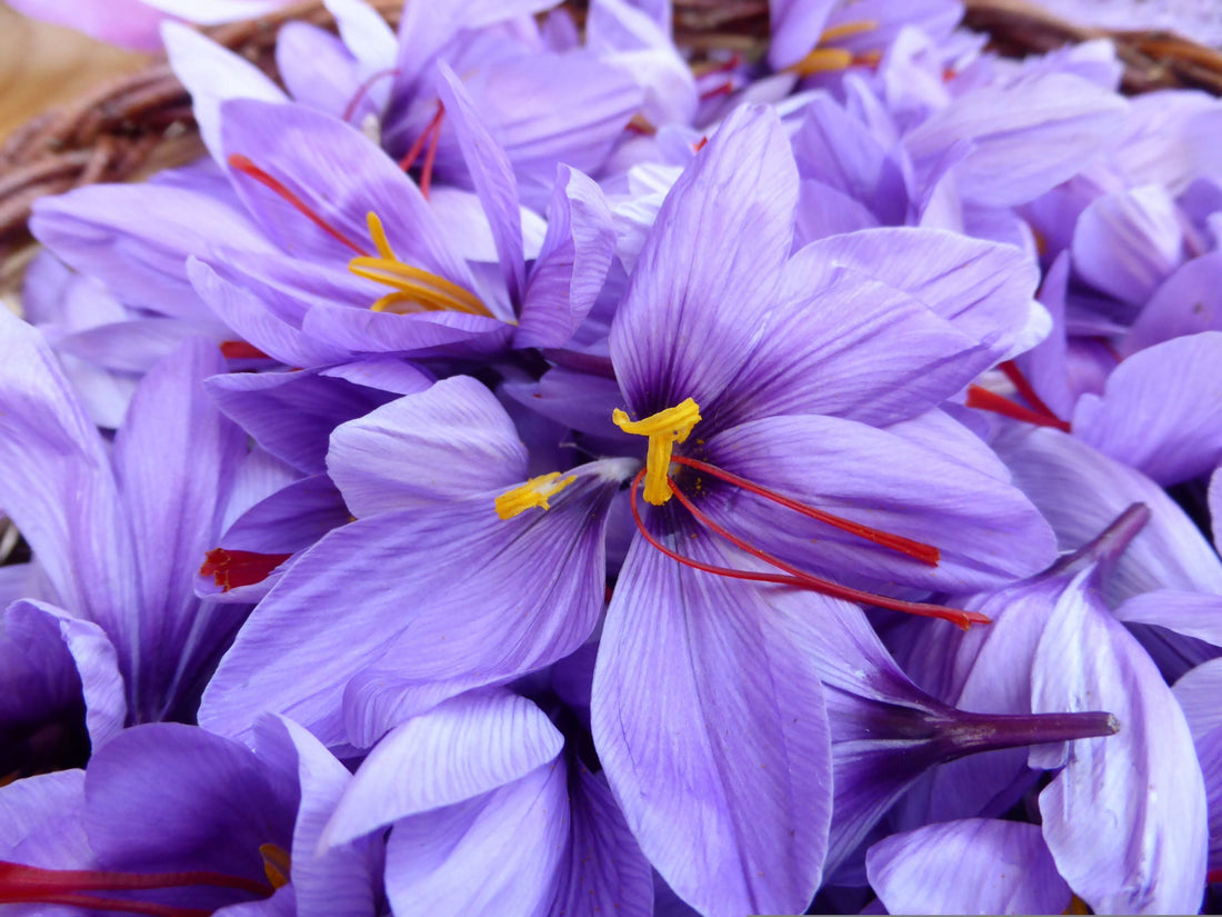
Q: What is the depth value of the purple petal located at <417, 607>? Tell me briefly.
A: It's 12.3 cm away.
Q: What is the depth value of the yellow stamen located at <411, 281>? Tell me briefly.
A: It's 14.2 cm away.
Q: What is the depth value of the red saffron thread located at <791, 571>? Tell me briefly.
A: It's 12.0 cm away.
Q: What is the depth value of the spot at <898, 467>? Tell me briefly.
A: It's 11.7 cm away.
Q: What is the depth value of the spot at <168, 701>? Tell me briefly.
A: It's 13.9 cm away.
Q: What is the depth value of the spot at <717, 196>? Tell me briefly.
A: It's 11.9 cm away.
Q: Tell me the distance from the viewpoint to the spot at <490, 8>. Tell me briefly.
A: About 17.0 cm from the camera.
